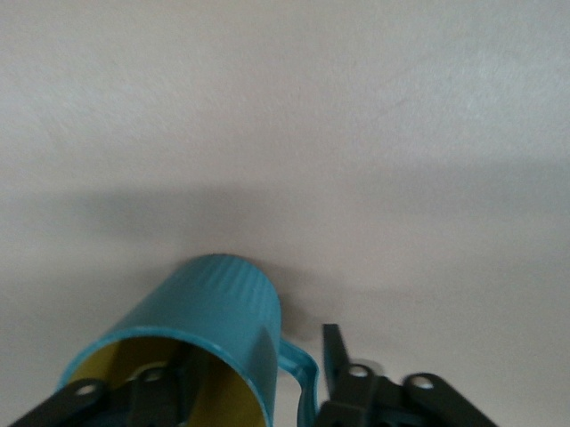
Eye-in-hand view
Query: Say the depth of the cup located at 206,330.
Result: about 0.121 meters
Query: What distance separates the spot at 323,245 from the camera?
Result: about 0.196 meters
Query: Can you tell how far the spot at 101,152 is from the camera?
Result: about 0.189 meters
Query: Are the camera and the spot at 344,269 separated by more than 0.5 meters?
Result: no
